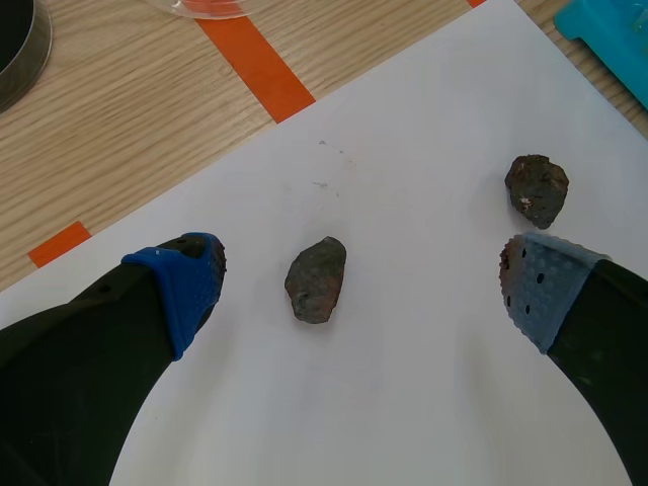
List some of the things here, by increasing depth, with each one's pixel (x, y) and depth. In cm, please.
- dark brown rock: [313, 282], 12.9 cm
- white paper sheet: [421, 374], 14.3 cm
- dark brown rock: [538, 187], 15.0 cm

